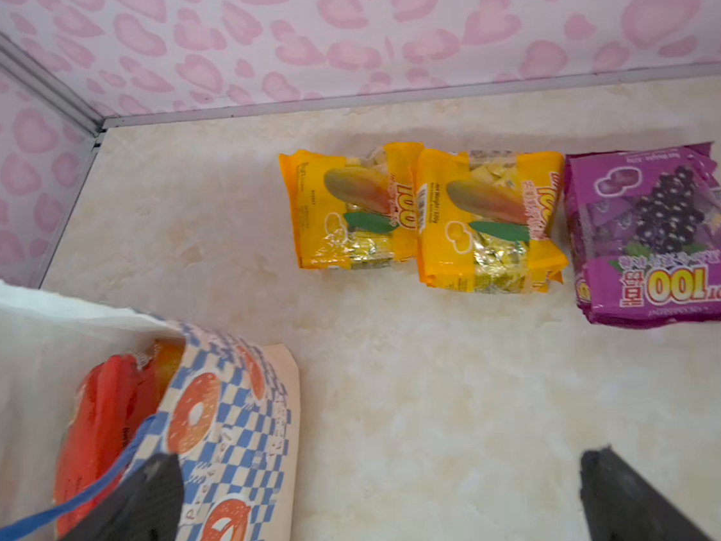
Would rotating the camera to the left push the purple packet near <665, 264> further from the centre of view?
yes
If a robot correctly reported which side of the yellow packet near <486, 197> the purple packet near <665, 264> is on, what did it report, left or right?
right
